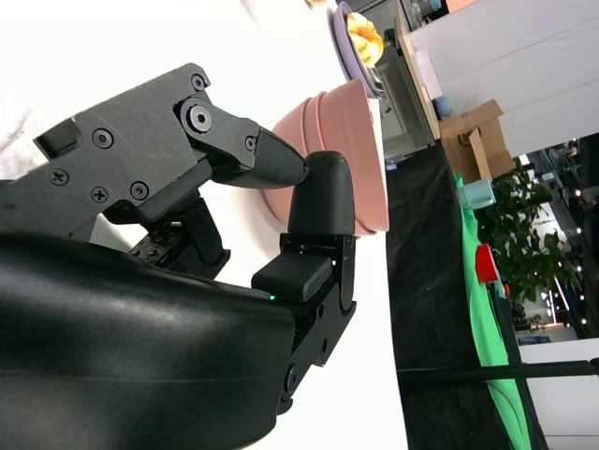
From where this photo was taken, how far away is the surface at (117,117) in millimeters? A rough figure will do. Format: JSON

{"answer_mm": 70}

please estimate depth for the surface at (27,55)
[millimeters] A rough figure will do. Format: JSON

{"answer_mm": 165}

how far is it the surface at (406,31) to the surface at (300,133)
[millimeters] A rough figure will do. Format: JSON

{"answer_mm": 1679}

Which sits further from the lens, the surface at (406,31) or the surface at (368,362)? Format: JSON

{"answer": "surface at (406,31)"}

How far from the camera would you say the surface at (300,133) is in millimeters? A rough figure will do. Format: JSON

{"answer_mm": 267}

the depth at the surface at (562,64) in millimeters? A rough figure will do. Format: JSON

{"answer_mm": 1783}

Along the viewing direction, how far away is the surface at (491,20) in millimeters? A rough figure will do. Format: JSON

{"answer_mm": 1690}

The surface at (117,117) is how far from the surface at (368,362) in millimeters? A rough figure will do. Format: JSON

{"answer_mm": 440}

